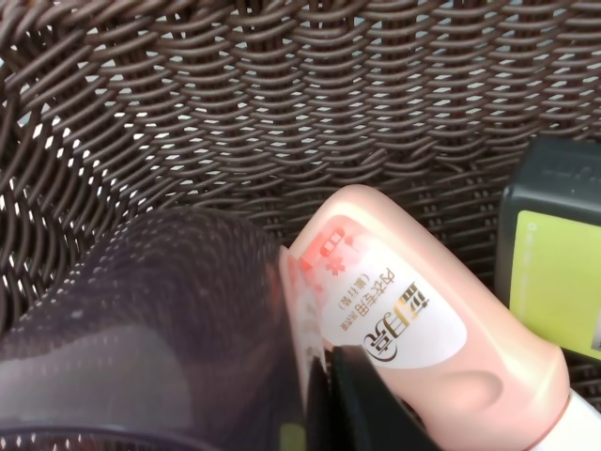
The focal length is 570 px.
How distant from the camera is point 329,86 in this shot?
0.214m

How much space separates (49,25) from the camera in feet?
0.588

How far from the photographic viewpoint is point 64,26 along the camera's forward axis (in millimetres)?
180

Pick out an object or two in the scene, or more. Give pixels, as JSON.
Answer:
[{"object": "black bottle", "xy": [554, 254]}, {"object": "pink white-capped bottle", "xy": [413, 315]}, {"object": "translucent mauve cup", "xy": [141, 320]}]

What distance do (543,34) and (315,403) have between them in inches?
6.36

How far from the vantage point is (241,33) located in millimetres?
191

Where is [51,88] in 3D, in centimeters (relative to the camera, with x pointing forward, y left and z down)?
(19.5, 8.6, -4.7)

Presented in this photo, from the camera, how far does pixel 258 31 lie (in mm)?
195

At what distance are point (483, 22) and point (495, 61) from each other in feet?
0.060

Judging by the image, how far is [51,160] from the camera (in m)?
0.200

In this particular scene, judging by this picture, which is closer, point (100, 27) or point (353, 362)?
point (353, 362)

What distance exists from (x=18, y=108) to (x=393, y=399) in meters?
0.157

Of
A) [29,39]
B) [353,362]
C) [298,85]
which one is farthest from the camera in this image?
[298,85]

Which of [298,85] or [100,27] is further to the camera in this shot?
[298,85]

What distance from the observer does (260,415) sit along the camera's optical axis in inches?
3.58

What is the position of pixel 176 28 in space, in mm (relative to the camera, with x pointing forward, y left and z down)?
(185, 42, -64)

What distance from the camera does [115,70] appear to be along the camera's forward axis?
19.6 cm
